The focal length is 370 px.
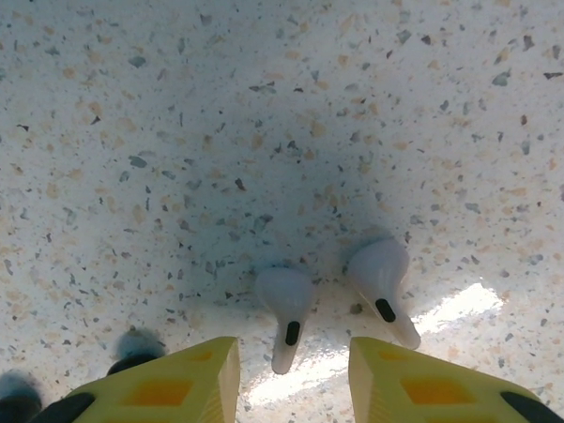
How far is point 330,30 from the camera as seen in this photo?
0.09 metres

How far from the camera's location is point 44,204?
10.8 centimetres

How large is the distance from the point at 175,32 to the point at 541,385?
0.462 feet

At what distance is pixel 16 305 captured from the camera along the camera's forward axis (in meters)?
0.12

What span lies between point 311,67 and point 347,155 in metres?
0.02

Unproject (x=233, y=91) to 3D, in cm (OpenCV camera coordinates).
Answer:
(-1.3, -3.1, 9.7)

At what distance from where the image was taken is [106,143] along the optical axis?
0.338ft

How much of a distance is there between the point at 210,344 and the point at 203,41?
7.6 centimetres

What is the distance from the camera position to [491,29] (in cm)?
8.8

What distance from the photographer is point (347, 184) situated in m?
0.10

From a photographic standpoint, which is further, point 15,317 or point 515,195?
point 15,317

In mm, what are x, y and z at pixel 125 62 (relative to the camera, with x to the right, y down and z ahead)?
(-42, -40, 99)

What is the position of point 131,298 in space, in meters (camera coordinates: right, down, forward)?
(-0.045, 0.026, 0.111)

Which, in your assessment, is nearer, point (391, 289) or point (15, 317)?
point (391, 289)

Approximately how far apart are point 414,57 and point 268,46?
37 mm

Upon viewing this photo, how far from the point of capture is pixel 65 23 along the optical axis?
0.10m

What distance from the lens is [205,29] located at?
95mm

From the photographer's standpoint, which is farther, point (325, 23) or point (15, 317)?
point (15, 317)

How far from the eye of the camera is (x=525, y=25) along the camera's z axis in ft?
0.29

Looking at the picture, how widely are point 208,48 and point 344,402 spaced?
0.11m

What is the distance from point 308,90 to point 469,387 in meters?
0.07
